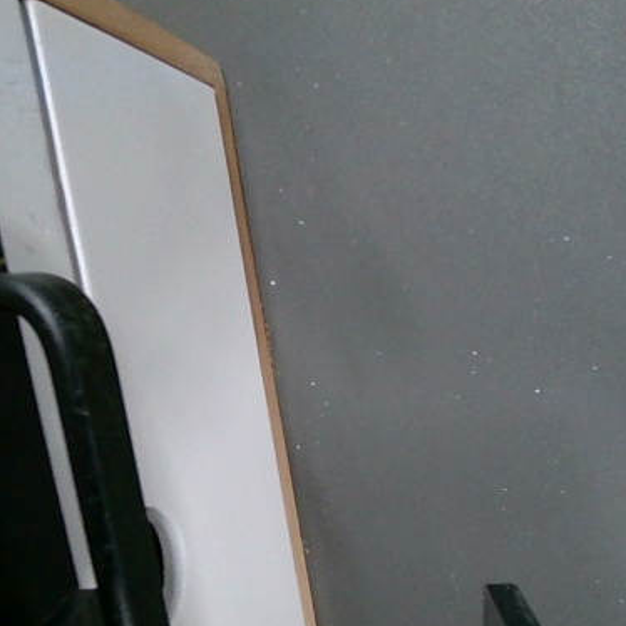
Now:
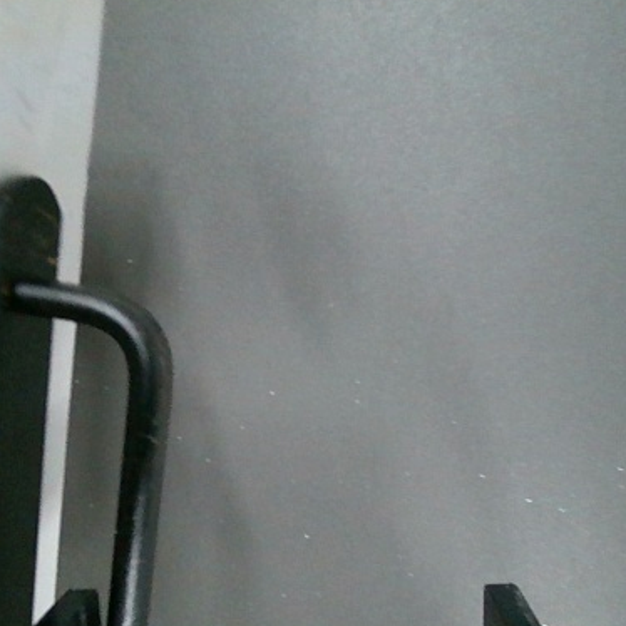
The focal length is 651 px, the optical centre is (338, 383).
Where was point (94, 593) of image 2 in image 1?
on the gripper
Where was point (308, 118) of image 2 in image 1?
out of view
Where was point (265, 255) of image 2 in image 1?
out of view
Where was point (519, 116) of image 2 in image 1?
out of view
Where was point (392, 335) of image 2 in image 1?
out of view
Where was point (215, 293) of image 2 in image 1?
out of view
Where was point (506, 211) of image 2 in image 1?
out of view
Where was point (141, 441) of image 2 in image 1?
moved
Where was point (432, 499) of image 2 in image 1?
out of view
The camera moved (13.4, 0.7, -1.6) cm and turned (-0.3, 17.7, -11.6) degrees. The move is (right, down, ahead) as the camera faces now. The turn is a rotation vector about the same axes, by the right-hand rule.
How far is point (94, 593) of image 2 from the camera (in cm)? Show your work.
Same point in image 1: it moves with the camera, so can't triangulate
Estimated depth: about 14.9 cm
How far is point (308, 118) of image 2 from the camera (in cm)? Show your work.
Same point in image 1: out of view, so can't triangulate
Estimated depth: about 26.6 cm
